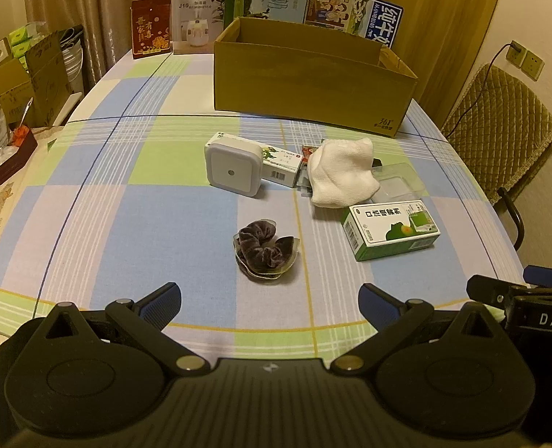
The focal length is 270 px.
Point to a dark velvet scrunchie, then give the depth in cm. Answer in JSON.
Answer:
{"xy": [266, 251], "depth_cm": 24.5}

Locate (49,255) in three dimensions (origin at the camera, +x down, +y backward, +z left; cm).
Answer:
(3.8, -23.5, 26.5)

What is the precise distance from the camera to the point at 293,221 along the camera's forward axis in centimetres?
31.5

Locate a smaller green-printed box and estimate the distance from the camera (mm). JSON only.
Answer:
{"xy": [280, 165], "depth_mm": 331}

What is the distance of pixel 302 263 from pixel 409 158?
0.995ft

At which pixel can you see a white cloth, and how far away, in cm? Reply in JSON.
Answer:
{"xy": [342, 172], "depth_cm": 29.8}

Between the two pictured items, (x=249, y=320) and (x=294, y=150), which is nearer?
(x=249, y=320)

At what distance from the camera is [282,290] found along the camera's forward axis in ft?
0.85

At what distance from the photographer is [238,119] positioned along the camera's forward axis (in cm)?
43.1

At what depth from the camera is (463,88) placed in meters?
0.84

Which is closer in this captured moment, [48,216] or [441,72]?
[48,216]

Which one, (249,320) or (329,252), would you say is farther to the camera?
(329,252)

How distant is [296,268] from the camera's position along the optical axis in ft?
0.91

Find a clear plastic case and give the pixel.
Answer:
(398, 180)

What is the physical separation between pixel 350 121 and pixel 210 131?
240 mm

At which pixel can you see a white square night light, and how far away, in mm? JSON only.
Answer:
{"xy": [233, 169], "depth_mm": 298}

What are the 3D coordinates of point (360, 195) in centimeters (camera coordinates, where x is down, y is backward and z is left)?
(-3.2, -29.9, -9.7)

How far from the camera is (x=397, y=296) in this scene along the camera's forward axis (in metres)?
0.27

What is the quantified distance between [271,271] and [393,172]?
270 millimetres

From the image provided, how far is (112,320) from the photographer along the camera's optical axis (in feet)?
0.25

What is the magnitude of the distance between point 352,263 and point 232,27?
1.498ft

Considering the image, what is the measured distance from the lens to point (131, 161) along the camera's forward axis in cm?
34.0

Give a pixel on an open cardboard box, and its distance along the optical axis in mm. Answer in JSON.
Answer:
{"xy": [309, 84], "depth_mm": 385}
